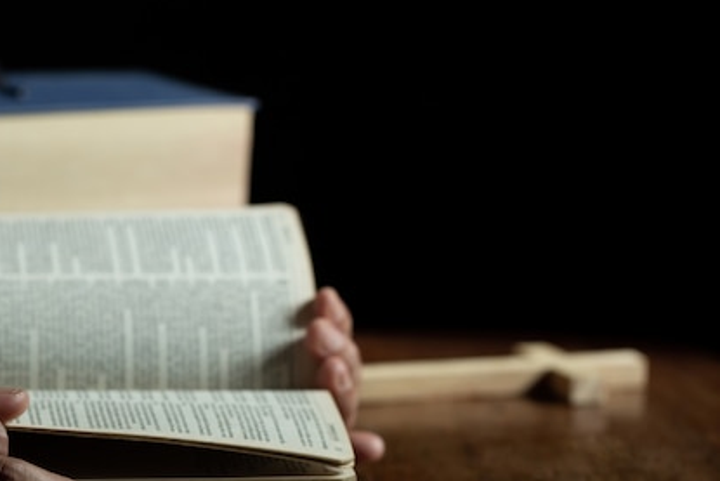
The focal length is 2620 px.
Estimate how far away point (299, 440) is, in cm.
91.1
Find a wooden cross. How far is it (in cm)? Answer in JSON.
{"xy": [510, 377], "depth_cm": 116.2}
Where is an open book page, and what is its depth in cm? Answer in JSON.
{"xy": [77, 296], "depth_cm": 101.3}
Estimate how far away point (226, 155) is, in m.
1.202
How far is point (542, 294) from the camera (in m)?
1.384
